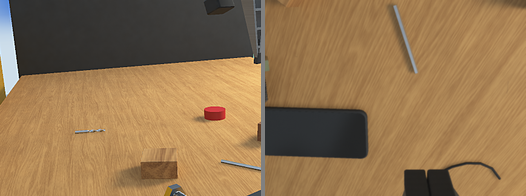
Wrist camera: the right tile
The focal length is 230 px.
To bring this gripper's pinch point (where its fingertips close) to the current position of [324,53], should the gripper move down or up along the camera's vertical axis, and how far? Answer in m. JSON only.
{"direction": "up", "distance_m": 0.081}

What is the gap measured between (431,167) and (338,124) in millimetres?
137

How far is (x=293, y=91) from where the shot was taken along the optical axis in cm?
26.8

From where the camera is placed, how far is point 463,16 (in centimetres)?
23.2

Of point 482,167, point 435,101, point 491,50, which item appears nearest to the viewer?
point 491,50

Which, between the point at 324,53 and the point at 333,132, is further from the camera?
the point at 333,132

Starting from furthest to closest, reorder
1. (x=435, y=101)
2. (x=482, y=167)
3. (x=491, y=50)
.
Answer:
(x=482, y=167) > (x=435, y=101) > (x=491, y=50)

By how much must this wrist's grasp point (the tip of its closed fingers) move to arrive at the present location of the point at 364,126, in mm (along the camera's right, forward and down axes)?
(-50, 181, 2)

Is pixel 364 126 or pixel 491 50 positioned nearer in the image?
pixel 491 50

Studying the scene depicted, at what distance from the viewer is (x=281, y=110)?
0.27 m

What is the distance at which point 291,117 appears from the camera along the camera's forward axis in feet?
0.90

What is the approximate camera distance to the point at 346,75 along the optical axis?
25.9 centimetres

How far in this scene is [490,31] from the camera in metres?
0.24

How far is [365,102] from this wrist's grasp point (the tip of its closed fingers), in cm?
18.7

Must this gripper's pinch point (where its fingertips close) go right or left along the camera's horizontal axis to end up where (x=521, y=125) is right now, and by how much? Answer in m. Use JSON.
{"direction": "right", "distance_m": 0.141}

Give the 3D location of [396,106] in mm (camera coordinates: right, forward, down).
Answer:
(1, 273, 10)

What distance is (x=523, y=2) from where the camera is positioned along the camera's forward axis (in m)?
0.23

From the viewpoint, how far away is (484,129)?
28.2cm

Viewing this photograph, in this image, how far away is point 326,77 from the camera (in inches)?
10.25

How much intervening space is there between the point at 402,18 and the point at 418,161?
0.593 feet

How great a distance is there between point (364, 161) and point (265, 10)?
21.0cm

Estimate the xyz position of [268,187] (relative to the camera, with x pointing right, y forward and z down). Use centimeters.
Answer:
(-18.2, 32.7, 12.8)

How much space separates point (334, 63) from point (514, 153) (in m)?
0.25

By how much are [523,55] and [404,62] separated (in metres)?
0.13

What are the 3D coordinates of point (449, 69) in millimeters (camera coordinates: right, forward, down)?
(60, 253, -31)

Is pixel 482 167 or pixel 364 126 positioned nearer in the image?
pixel 364 126

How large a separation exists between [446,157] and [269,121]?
225 mm
